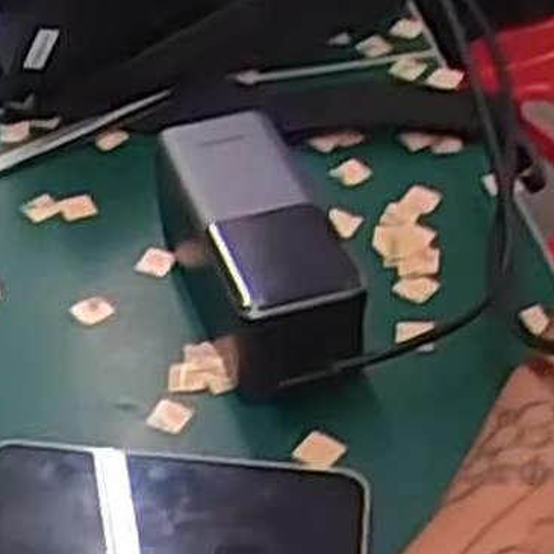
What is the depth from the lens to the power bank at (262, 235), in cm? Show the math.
Edges: (199, 120), (314, 374)
True span parallel to the image plane ≈ 11.8 cm
Span in the image = √((314 - 199)² + (374 - 120)²) = 279 px
Focal length ≈ 1210 px
Depth = focal length · true span / span in the image = 1210 · 11.8 / 279 = 51.2 cm
